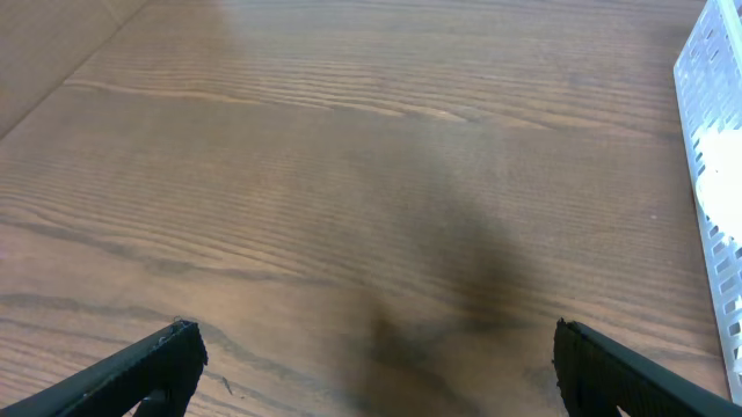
TCP correction for the white basket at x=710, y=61 (cm; use signs: + is right and down) = [25.5, -4.8]
the white basket forward distance from tips along the tool axis (cm) = 23.3
